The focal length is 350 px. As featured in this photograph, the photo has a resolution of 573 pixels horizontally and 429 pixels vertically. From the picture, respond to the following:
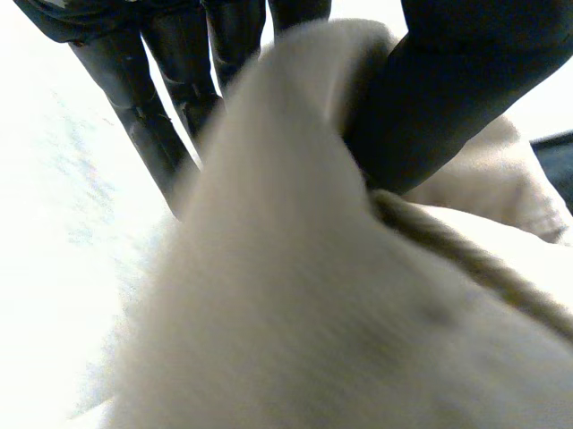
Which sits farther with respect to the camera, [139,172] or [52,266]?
[139,172]

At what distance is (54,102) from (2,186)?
0.147 meters

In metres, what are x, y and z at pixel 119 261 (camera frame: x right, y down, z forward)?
(-0.268, 0.070, 0.560)

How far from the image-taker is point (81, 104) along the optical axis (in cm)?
55.4

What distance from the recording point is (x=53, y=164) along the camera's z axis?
52.4cm

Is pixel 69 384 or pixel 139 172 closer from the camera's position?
pixel 69 384

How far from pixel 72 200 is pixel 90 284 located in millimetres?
132

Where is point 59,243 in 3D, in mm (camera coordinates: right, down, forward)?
(-338, 39, 517)

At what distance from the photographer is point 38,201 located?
50.8 centimetres

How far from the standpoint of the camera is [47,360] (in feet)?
1.616

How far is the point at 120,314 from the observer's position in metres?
0.551

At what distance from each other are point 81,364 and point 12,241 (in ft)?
0.663

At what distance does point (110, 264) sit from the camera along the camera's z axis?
1.813ft

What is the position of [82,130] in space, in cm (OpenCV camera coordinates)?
(-32.4, -13.9, 55.2)

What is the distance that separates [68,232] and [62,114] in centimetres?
18.4

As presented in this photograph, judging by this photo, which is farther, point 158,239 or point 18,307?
point 158,239

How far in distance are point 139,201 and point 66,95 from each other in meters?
0.196

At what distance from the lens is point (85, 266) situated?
532 mm

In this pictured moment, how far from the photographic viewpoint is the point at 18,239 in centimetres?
49.0

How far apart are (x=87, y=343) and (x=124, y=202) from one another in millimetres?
223

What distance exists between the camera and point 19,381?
47.3 centimetres
